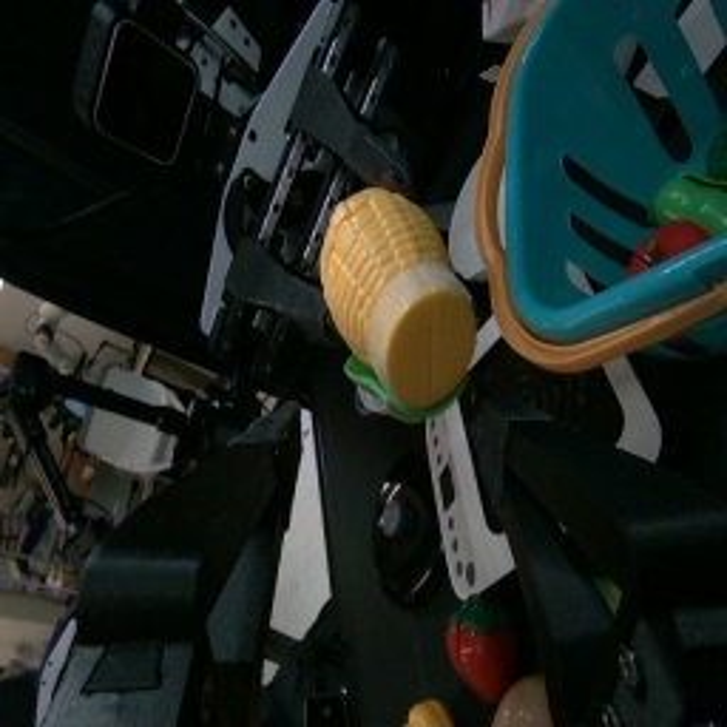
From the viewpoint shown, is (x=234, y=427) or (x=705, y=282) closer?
(x=705, y=282)

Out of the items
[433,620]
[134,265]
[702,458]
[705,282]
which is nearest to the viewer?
[705,282]

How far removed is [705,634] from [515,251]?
0.592 feet

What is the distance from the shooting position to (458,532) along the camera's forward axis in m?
0.343

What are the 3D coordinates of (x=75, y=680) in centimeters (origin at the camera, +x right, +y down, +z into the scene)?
(-4.5, 3.7, 6.9)

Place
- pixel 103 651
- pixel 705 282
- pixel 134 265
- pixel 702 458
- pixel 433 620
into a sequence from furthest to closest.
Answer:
pixel 134 265 → pixel 433 620 → pixel 702 458 → pixel 705 282 → pixel 103 651

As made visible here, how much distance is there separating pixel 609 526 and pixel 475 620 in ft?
0.800

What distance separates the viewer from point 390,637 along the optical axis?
1.343 feet

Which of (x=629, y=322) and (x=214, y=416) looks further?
(x=214, y=416)

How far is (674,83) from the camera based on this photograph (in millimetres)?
263

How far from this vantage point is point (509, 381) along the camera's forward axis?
1.092ft

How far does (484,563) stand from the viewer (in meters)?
0.309

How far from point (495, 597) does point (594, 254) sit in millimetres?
182

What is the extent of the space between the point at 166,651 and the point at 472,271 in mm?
372

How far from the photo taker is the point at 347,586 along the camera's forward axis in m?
0.489

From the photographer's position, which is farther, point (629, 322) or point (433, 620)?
point (433, 620)

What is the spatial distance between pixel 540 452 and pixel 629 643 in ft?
0.110

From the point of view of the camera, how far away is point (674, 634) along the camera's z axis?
0.069 metres

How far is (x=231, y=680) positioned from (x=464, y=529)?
26.3 centimetres

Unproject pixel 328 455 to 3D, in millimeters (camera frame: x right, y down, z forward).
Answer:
(-49, 96, 623)

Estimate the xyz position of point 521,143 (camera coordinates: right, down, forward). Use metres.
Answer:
(0.091, -0.096, 0.257)

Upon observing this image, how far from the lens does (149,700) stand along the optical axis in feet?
0.216

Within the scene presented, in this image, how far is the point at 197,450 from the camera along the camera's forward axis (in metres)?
0.790
